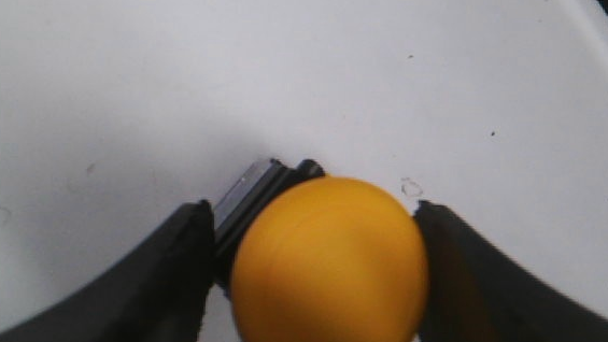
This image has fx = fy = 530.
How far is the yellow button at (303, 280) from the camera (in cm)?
10.3
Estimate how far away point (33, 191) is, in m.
0.147
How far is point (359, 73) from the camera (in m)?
0.184
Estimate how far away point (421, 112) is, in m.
0.191
